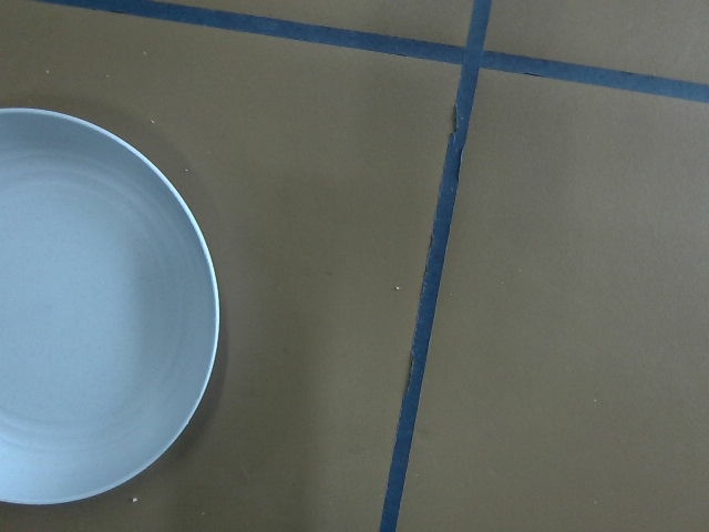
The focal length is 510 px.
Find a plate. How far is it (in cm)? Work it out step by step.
Pixel: (109, 299)
Edges: (109, 133), (109, 489)
Size in the image = 489 - 133 = 356 px
True size ~ 20.8 cm
Distance = focal length * true size / size in the image = 510 * 20.8 / 356 = 29.8 cm
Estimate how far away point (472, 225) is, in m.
0.305
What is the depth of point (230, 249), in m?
0.311
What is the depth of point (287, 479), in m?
0.321
